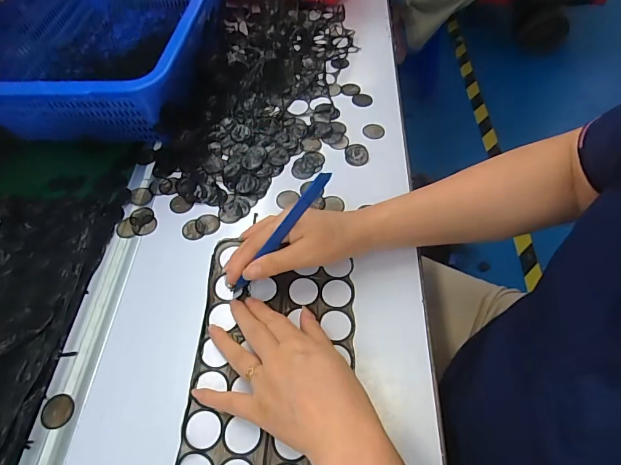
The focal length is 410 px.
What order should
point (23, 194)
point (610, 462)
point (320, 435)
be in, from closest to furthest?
point (610, 462)
point (320, 435)
point (23, 194)

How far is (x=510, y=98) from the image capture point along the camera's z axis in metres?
1.73

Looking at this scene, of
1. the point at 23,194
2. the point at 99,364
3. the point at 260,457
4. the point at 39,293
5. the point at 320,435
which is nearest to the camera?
the point at 320,435

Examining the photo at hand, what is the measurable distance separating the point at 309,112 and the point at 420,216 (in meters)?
0.25

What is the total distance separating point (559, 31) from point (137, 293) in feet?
6.58

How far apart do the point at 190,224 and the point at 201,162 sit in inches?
3.67

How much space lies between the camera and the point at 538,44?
1760mm

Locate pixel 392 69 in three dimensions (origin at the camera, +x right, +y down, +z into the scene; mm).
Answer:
(120, -243, 614)

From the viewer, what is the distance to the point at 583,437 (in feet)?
0.66

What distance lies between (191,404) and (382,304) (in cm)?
19.7

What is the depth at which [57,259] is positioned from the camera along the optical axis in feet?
1.38

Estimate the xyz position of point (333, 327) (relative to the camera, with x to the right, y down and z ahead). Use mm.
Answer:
(21, 90, 385)

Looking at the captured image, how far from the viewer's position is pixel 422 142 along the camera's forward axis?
1548 mm

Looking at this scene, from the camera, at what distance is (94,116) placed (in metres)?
0.47

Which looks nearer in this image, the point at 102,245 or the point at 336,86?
the point at 102,245

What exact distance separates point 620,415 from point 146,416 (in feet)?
1.05

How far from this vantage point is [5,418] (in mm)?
327

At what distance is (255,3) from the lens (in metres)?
0.69

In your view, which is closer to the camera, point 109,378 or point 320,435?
point 320,435

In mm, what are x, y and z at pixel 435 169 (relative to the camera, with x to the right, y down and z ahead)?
(453, -231, 1528)

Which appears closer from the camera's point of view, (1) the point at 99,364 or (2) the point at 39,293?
(1) the point at 99,364

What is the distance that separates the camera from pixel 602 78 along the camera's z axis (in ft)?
6.01

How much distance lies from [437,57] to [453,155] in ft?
1.83
